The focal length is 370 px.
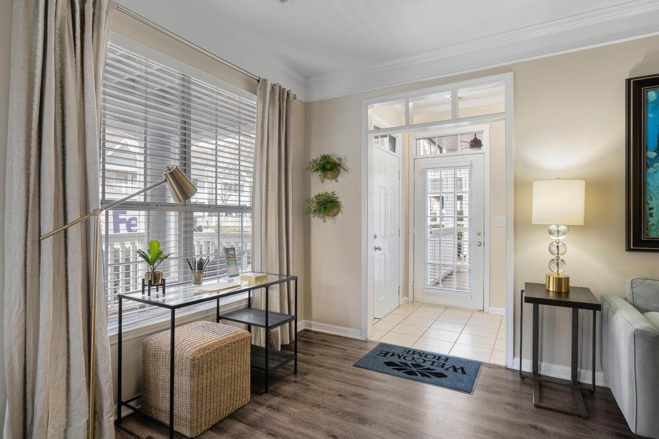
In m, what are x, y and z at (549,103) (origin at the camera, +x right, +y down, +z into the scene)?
(1.70, -0.90, 2.84)

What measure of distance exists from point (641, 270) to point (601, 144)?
93 centimetres

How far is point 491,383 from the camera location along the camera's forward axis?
2.70 meters

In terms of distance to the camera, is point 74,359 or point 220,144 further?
point 220,144

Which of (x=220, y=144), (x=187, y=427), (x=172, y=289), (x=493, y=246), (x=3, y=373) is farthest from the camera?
(x=493, y=246)

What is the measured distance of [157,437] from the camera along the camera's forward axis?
2.05 m

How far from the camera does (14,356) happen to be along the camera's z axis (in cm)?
169

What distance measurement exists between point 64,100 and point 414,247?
13.8ft

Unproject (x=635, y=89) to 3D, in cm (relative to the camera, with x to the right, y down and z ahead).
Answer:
(212, -90, 254)

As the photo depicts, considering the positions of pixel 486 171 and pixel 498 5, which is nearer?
pixel 498 5

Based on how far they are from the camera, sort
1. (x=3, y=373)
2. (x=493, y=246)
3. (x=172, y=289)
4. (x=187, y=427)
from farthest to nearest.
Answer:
(x=493, y=246) → (x=172, y=289) → (x=187, y=427) → (x=3, y=373)

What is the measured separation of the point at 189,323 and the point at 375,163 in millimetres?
2517

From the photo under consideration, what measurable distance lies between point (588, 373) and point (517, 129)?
1.92 metres

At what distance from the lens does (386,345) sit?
3457mm

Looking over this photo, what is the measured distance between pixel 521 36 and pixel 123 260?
11.0ft

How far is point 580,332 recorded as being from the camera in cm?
272

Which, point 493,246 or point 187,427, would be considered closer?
point 187,427

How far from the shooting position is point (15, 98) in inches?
67.2

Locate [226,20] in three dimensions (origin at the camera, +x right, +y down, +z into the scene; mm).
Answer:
(-782, -1512, 2787)

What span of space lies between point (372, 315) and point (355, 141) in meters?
1.82

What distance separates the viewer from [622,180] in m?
2.60

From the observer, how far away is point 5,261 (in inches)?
66.6

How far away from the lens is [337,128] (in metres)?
3.79
